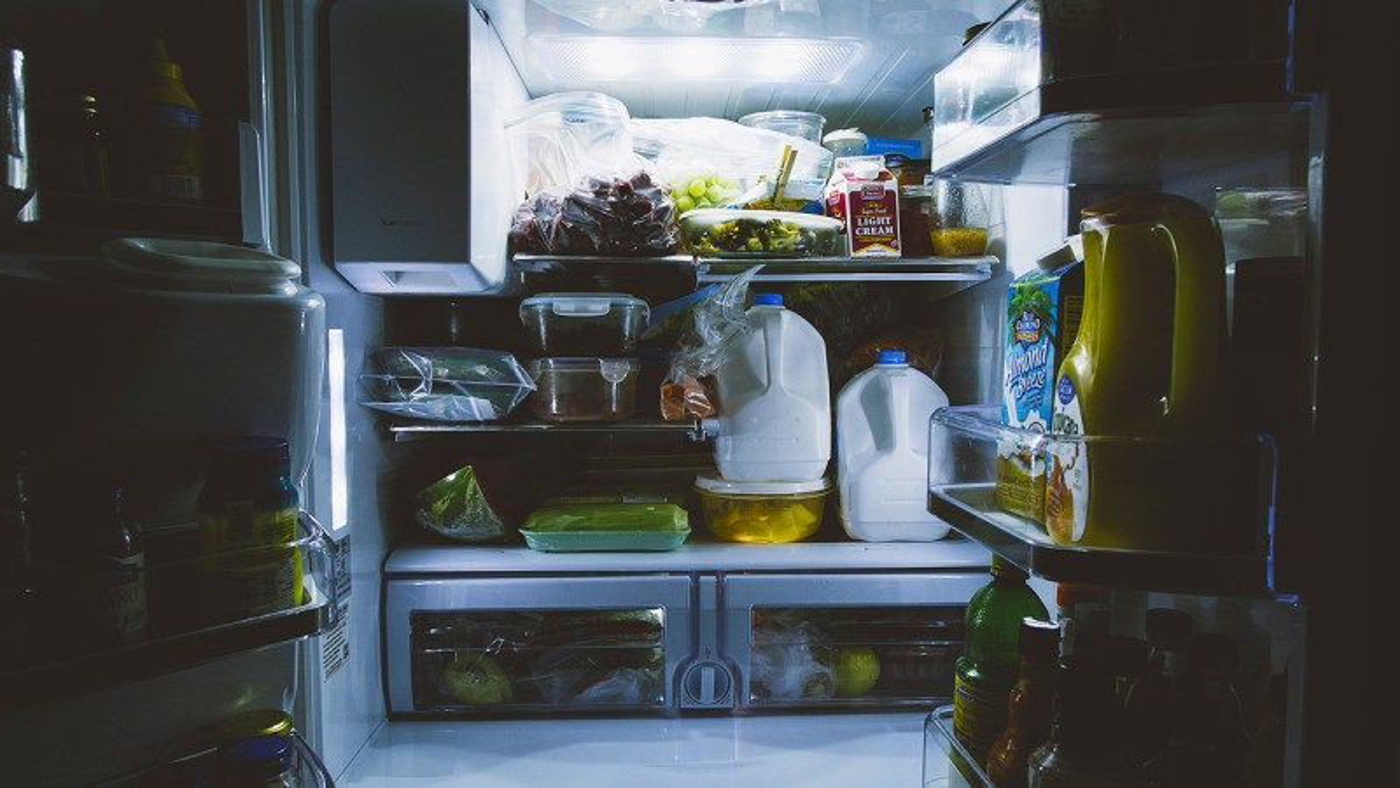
(1) What depth does the camera see the plastic produce bag near x=721, y=158 at?
Solution: I'd estimate 148 cm.
(2) The condiment bottle near x=991, y=655 or the surface at x=1117, y=295: which one is nearer the camera?
Solution: The closer one is the surface at x=1117, y=295.
(3) Checking: how far is the surface at x=674, y=634 from my camera right now?
Solution: About 129 cm from the camera.
(4) In this picture, how far from the camera is the surface at x=655, y=463?
Solution: Its depth is about 161 cm.
(5) How far does the surface at x=566, y=519 lie from the point of view of this shot?
Solution: Its depth is about 137 cm.
(6) How far apart, point to point, are the plastic produce bag near x=721, y=158 and the condiment bottle near x=991, y=655?
Solution: Close to 86 cm.
